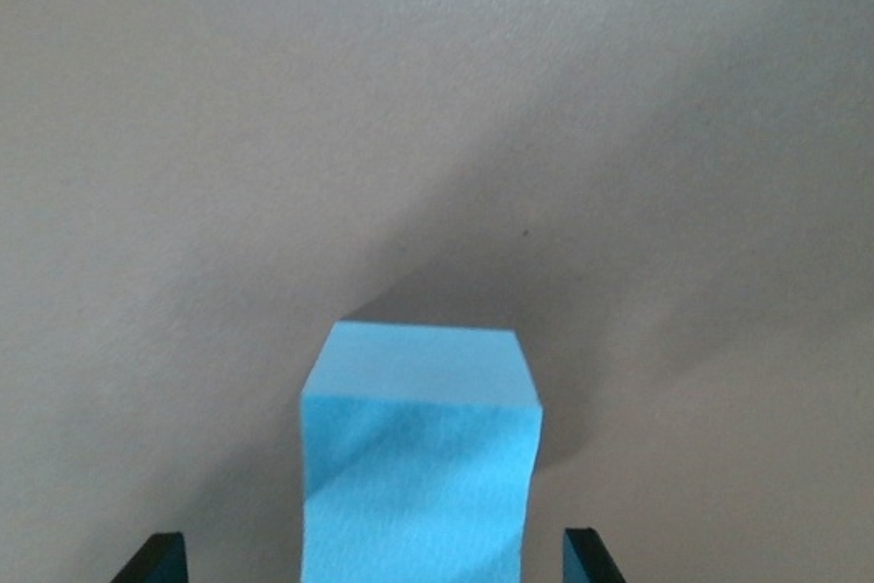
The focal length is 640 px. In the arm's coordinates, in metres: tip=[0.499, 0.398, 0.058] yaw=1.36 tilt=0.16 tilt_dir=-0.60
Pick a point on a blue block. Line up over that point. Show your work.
Blue block: pixel (418, 479)
Spot straight below the gripper: (376, 542)
Error right in the picture ≈ 0.012 m
Error up in the picture ≈ 0.026 m
Picture right, in the arm's axes = (cos(yaw), sin(yaw)) = (cos(1.36), sin(1.36)) = (0.209, 0.978)
Picture up, in the arm's axes = (-sin(yaw), cos(yaw)) = (-0.978, 0.209)
Move = error right · picture right + error up · picture up = 0.012 · (0.209, 0.978) + 0.026 · (-0.978, 0.209) = (-0.023, 0.017) m
Goal = tip + move = (0.499, 0.398) + (-0.023, 0.017) = (0.476, 0.415) m
Length of the move = √((-0.023)² + 0.017²) = 0.029 m
Lined up to begin with (within 0.02 m)? 0.029 ≥ 0.02, so no
